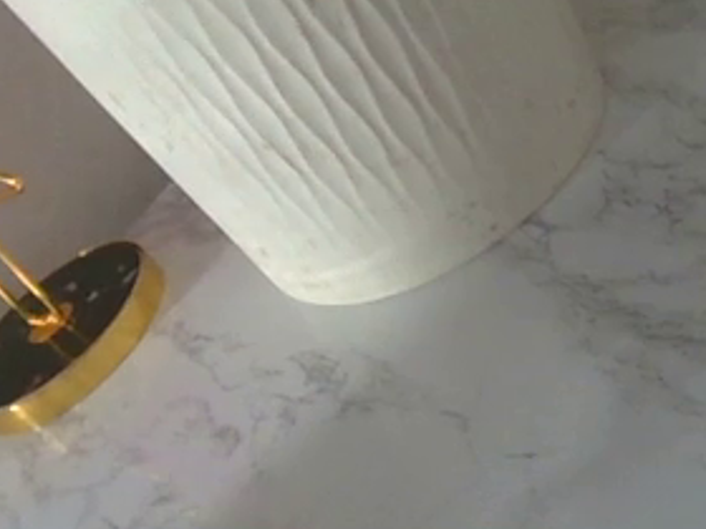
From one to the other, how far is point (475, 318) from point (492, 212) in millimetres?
53

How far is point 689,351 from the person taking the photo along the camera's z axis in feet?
1.196

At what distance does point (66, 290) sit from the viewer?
0.679 metres

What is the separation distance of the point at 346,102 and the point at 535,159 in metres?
0.106

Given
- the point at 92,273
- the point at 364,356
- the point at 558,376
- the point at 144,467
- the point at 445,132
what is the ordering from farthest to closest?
the point at 92,273, the point at 144,467, the point at 364,356, the point at 445,132, the point at 558,376

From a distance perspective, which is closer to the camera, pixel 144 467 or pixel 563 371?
pixel 563 371

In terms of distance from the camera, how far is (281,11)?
386 mm

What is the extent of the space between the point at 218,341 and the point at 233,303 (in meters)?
0.031

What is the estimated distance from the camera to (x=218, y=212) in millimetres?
470

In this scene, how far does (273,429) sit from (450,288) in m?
0.107

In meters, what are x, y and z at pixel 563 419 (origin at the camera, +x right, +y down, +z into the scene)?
(0.079, 0.058, 0.376)

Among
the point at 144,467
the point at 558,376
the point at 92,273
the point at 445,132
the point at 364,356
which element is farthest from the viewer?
the point at 92,273

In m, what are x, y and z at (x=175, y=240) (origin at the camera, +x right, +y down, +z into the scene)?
(-0.124, -0.017, 0.692)

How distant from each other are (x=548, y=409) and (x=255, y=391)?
172 mm

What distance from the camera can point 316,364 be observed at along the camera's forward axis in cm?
49.1

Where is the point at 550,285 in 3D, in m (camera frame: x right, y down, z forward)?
(0.087, 0.009, 0.435)

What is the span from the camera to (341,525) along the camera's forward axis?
40.1cm

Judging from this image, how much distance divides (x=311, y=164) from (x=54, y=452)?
25.7 cm

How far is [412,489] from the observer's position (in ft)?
1.290

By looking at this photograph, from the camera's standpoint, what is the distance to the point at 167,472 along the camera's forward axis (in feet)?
1.622

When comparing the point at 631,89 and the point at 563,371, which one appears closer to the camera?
the point at 563,371

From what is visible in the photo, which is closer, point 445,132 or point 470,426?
point 470,426

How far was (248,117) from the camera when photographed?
1.363ft
